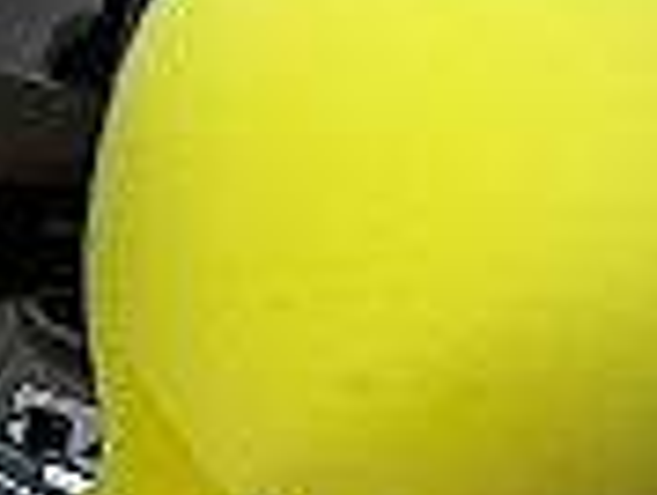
**Give me the depth of point 77,358. (Unit: centimeters) Round it.**
43cm

**Give me the depth of point 77,446. (Unit: centimeters) Round it.**
43cm

**Give me the depth of point 107,55. (Unit: centimeters) Round it.**
45cm

**Give me the depth of point 99,3. (Unit: centimeters) Round it.**
44cm

